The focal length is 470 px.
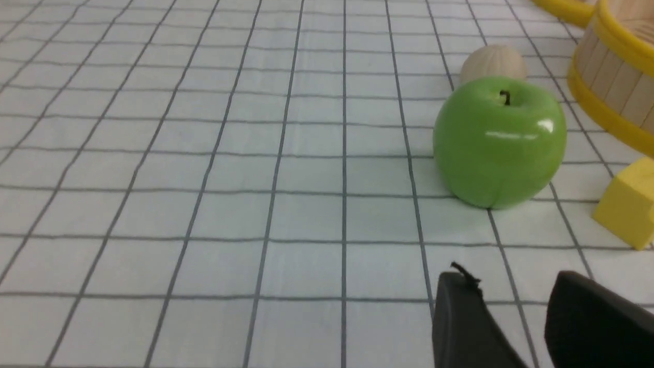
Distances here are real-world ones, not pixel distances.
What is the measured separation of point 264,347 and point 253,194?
0.11 meters

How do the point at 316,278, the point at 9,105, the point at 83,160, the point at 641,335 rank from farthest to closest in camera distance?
1. the point at 9,105
2. the point at 83,160
3. the point at 316,278
4. the point at 641,335

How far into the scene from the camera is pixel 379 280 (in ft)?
0.89

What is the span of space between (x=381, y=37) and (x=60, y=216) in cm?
34.2

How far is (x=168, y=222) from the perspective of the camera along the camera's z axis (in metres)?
0.30

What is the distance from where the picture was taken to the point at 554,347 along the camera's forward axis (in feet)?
0.36

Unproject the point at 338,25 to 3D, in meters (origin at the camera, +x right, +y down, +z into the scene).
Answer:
(0.012, -0.171, 0.506)

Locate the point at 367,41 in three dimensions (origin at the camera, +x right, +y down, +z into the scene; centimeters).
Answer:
(4.1, -14.6, 48.2)

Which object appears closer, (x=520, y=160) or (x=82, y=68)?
(x=520, y=160)

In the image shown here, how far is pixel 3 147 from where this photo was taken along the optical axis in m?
0.35

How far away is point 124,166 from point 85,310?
11.7 centimetres

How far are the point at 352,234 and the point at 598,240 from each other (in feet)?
0.51

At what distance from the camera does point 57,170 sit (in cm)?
33.1

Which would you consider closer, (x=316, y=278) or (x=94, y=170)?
(x=316, y=278)

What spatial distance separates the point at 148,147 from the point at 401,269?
208 mm

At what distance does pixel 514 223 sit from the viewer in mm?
306

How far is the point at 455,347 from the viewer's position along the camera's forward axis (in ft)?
0.28

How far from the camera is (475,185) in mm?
293

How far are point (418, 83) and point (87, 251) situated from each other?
0.979 ft

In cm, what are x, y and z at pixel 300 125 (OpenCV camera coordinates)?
(-2.1, -4.7, 37.7)

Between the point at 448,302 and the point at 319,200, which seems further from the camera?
the point at 319,200

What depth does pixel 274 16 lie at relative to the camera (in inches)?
20.36

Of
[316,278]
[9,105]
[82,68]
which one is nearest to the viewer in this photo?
[316,278]
